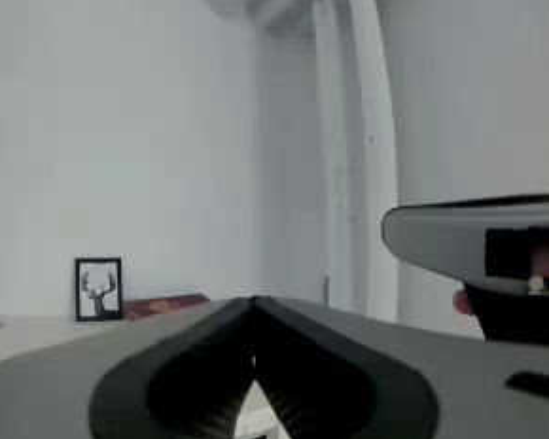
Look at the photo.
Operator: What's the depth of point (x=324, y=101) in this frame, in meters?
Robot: About 0.924 m.
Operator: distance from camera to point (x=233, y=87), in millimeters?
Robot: It's 1063 mm away.
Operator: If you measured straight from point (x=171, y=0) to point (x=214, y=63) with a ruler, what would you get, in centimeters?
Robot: My estimate is 33.6 cm.
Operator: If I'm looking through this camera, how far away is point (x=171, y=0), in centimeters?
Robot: 89.3 cm, roughly.
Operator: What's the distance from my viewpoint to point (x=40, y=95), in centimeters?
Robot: Depth: 69.9 cm.
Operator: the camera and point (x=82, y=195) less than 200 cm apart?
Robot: Yes
